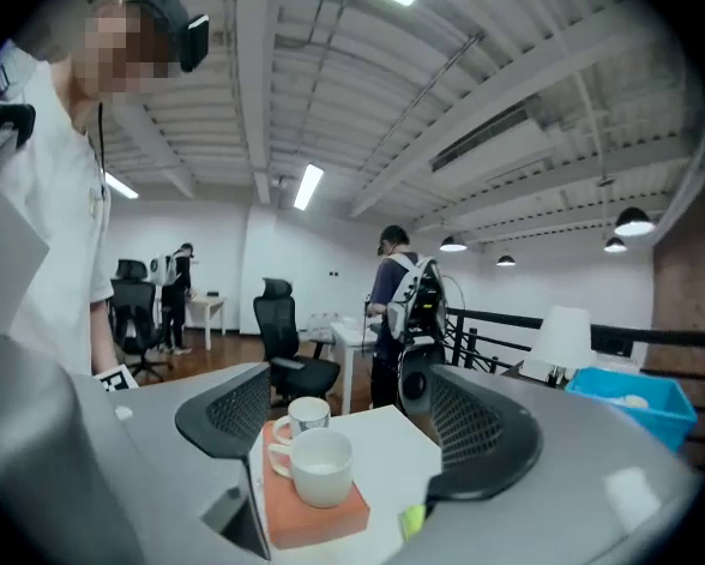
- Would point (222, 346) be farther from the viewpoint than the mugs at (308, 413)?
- Yep.
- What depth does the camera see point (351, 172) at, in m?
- 2.9 m.
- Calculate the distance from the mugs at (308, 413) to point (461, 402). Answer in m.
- 0.3 m.
